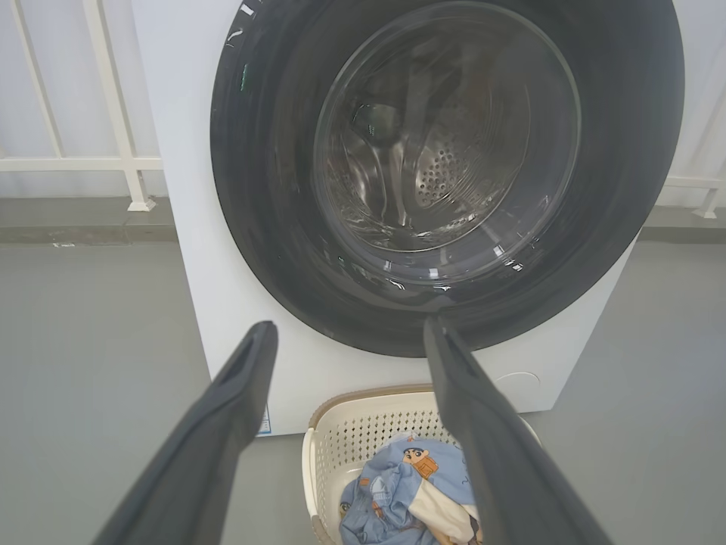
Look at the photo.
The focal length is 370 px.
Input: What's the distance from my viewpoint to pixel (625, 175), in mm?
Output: roughly 396mm
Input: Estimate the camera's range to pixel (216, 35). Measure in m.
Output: roughly 0.307m
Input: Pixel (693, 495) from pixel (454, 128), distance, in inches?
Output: roughly 26.3in
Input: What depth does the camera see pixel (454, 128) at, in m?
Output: roughly 0.421m
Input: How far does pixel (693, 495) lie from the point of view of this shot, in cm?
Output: roughly 56.2cm
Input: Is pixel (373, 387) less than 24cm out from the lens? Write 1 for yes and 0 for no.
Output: 0
